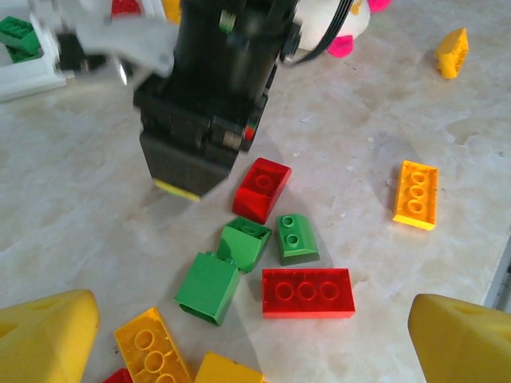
Prompt: If a waterline drawn on the image rose steadily from its bottom edge, which of the green brick near 206,291 or the small orange plastic brick near 416,197 would it reach last?
Response: the small orange plastic brick

Prompt: Suppose the green brick near 206,291 stays put and the red lego near 295,293 gets nudged toward it. Seen from the camera, does the red lego near 295,293 slide left or right?
Response: left

Prompt: Sweeping left in the camera image, does the gripper travel toward or away from the orange lego near 152,355?
Response: toward

Prompt: If the gripper was sweeping leftward in the camera view to line up with the orange lego near 152,355 and stopped now, which describes its error, stopped short or overshot?
Response: stopped short

Prompt: Suppose the small orange plastic brick near 416,197 slid a tiny bit left within the picture. Would its on-screen distance from the red lego near 295,293 grow?
Response: no

Prompt: Counting items across the picture from one side, which side, left or right, should you count from for the small orange plastic brick near 416,197 to be counted before the green brick near 206,291?
Response: right

